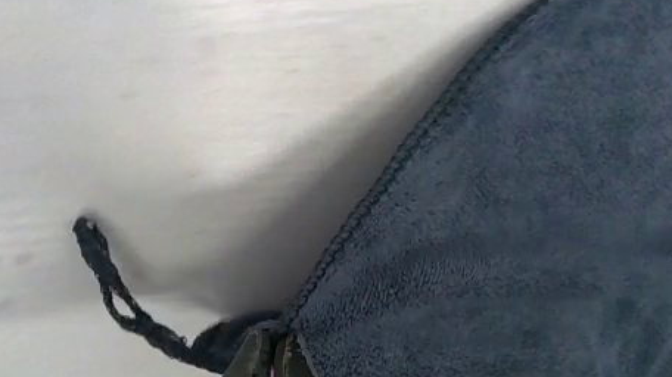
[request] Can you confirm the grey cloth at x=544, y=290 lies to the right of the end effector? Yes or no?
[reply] Yes
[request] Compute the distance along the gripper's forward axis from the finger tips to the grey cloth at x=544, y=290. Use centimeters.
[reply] 4.4 centimeters.
